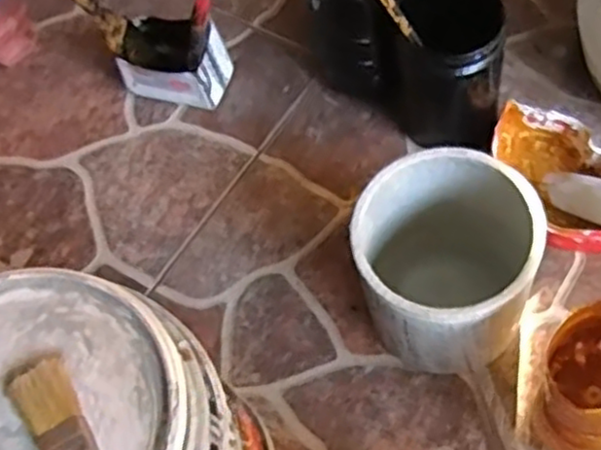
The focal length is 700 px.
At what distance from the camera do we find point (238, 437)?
449 mm

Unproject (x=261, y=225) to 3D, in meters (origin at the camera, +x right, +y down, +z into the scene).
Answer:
(-0.031, 0.002, 0.636)

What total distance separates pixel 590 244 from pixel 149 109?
0.438 m

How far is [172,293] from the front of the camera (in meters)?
0.624

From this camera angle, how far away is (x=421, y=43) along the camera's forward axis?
0.555 m

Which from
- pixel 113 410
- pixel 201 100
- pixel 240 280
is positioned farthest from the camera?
pixel 201 100

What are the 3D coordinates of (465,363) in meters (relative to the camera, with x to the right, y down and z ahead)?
(0.125, 0.104, 0.506)

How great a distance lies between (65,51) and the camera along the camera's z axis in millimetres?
788

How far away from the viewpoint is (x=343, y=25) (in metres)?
0.638

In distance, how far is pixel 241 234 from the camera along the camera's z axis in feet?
2.082

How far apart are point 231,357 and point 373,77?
0.932 ft

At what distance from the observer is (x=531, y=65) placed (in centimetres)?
66.7

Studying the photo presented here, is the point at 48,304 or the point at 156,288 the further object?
the point at 156,288

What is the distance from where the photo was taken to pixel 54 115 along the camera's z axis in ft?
2.443

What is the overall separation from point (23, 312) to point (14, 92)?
41.5cm

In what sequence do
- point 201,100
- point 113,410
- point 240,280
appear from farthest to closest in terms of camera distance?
1. point 201,100
2. point 240,280
3. point 113,410

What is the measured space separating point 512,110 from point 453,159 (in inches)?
6.04

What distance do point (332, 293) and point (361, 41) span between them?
0.742 ft

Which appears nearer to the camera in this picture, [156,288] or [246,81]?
[156,288]

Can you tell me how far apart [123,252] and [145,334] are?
0.272 meters

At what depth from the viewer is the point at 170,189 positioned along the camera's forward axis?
0.673m

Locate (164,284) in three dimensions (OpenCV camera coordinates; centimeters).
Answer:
(-11.1, 5.3, 63.0)

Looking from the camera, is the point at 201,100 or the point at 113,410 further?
the point at 201,100
